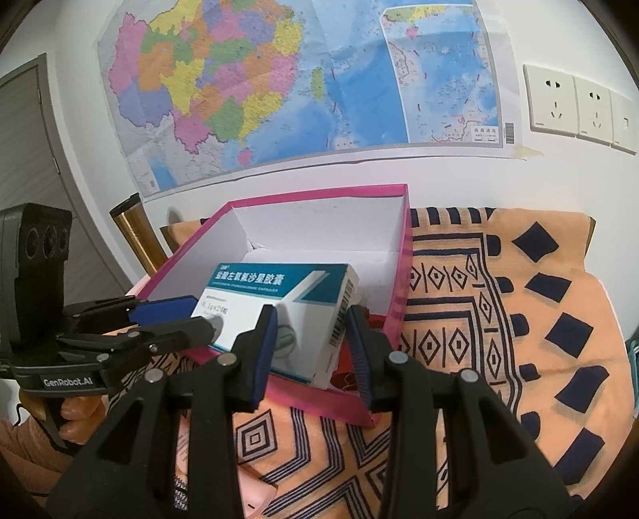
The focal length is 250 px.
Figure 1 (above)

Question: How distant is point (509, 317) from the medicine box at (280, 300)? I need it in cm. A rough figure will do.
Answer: around 25 cm

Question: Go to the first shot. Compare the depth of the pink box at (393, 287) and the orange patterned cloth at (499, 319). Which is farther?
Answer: the orange patterned cloth

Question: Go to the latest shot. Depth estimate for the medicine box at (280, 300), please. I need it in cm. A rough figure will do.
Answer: around 14 cm

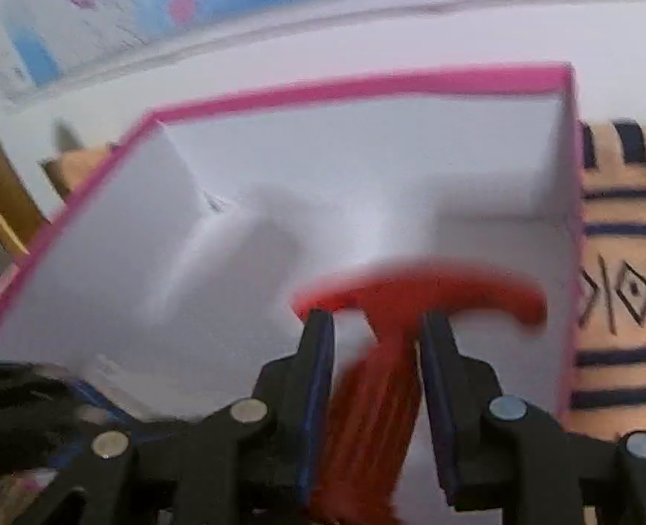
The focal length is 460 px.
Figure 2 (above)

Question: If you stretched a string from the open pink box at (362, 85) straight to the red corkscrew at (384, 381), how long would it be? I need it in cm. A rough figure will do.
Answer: around 17 cm

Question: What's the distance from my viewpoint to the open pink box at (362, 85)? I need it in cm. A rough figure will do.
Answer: around 22 cm

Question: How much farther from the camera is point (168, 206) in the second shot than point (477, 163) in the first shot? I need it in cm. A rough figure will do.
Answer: 9 cm

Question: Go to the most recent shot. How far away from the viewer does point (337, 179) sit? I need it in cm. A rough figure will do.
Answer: around 29 cm

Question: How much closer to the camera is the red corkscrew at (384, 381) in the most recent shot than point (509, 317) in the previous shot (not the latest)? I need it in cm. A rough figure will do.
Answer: 9 cm

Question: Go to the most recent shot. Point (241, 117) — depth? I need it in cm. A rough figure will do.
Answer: around 28 cm

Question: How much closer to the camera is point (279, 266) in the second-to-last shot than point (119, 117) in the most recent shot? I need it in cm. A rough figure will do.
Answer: 30 cm

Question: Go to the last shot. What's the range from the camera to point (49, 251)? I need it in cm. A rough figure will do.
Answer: around 26 cm

